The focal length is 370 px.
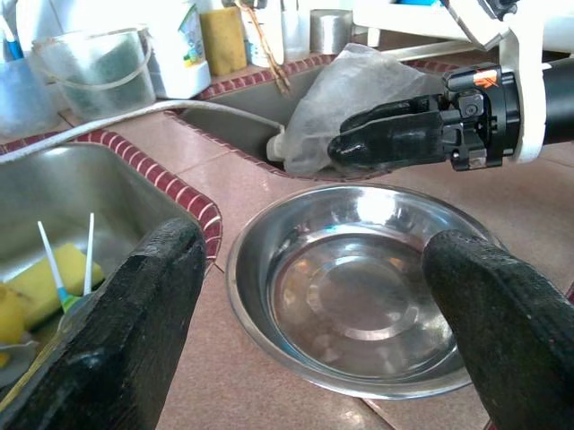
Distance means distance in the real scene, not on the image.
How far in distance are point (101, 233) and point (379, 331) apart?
39.8 cm

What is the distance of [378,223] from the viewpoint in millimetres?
236

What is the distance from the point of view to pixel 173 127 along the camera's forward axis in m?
0.418

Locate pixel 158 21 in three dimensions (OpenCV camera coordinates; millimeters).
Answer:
(-160, -232, 442)

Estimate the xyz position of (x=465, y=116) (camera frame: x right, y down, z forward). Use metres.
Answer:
(0.092, -0.050, 0.189)

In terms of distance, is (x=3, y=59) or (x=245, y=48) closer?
(x=3, y=59)

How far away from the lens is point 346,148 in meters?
0.210

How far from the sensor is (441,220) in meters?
0.215

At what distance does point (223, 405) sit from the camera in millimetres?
158

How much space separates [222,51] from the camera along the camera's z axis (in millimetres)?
573

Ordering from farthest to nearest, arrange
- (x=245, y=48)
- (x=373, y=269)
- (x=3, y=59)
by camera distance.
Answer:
(x=245, y=48), (x=3, y=59), (x=373, y=269)

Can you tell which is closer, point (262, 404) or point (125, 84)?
point (262, 404)

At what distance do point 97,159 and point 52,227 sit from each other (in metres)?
0.105

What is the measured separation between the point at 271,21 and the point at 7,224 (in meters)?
0.463

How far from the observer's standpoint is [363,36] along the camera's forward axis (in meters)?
0.699

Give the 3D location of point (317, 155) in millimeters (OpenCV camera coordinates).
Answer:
(44, -88, 568)

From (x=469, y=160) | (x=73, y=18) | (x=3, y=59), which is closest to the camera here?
(x=469, y=160)

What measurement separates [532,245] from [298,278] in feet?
0.498

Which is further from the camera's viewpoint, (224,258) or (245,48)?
(245,48)

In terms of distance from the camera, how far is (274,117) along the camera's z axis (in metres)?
0.627

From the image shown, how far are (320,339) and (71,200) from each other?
38.9 cm

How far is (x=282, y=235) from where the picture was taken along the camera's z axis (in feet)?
0.748

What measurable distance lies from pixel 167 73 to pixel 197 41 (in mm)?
62
